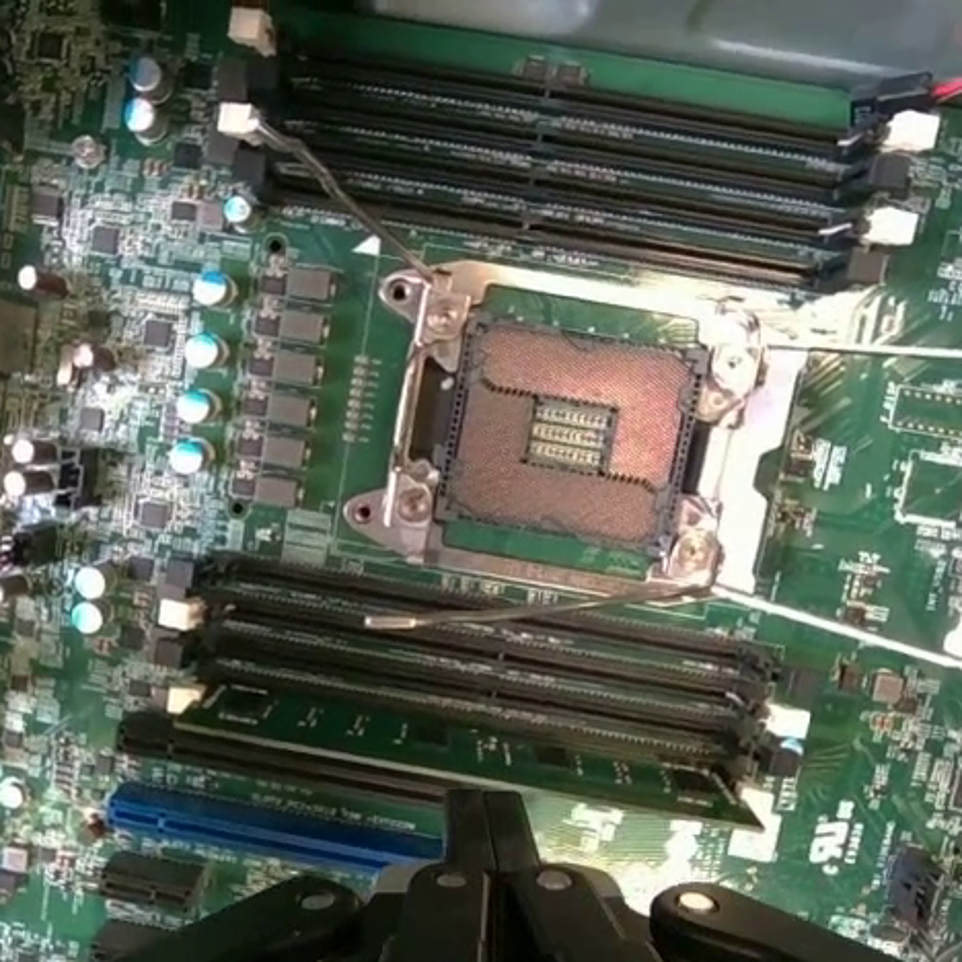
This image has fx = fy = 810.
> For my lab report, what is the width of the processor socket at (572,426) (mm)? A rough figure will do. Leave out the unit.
58
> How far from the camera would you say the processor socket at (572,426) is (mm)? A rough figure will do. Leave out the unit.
202
